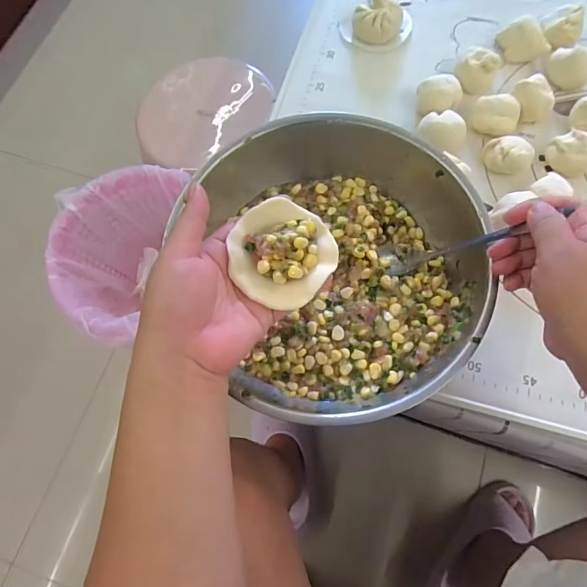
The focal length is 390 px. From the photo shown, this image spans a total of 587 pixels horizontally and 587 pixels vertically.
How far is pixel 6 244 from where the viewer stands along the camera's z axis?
3.212ft

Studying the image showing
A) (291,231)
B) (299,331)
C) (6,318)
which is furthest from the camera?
(6,318)

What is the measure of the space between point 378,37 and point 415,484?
76.3cm

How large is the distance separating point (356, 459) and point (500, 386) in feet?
1.625

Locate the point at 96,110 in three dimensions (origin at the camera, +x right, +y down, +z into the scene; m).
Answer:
(-0.569, -0.529, 1.170)

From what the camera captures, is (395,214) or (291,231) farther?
(395,214)

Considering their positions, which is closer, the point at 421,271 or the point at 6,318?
the point at 421,271

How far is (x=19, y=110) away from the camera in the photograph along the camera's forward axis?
109.9 cm

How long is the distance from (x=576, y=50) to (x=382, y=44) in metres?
0.210

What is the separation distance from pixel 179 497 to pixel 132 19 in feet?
4.810

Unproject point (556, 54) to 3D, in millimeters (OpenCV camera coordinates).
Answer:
(295, -268, 440)

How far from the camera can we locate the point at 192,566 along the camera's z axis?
215 mm

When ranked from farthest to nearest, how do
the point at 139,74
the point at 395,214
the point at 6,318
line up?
the point at 139,74 → the point at 6,318 → the point at 395,214

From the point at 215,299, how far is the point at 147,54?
1285 millimetres

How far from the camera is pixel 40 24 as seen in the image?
46.35 inches

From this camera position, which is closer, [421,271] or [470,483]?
[421,271]

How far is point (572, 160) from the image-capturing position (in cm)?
40.0

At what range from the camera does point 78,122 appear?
45.14 inches

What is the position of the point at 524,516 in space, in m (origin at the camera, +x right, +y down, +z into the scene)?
(0.425, 0.411, 0.704)

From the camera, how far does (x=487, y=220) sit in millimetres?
327

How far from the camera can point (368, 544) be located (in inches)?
28.88

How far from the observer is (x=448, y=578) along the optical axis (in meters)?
0.622

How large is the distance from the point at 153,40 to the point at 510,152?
1.247 metres
